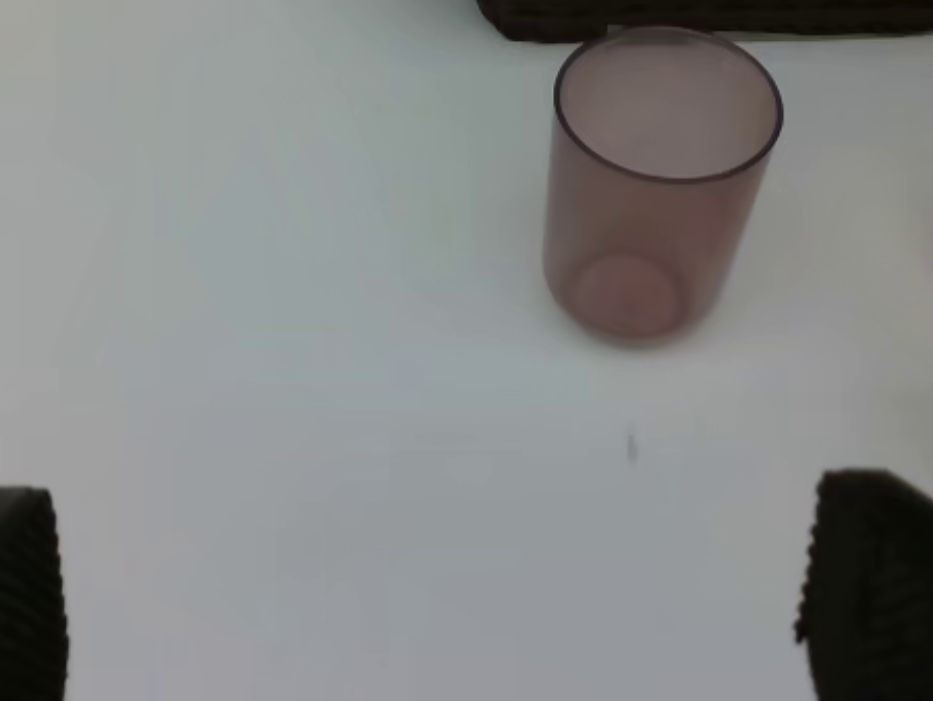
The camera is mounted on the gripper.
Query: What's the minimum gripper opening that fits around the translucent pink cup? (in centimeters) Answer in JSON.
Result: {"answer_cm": 6.3}
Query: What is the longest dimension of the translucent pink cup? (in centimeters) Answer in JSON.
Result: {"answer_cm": 10.4}
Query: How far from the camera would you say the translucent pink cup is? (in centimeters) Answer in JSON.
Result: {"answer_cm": 40.7}
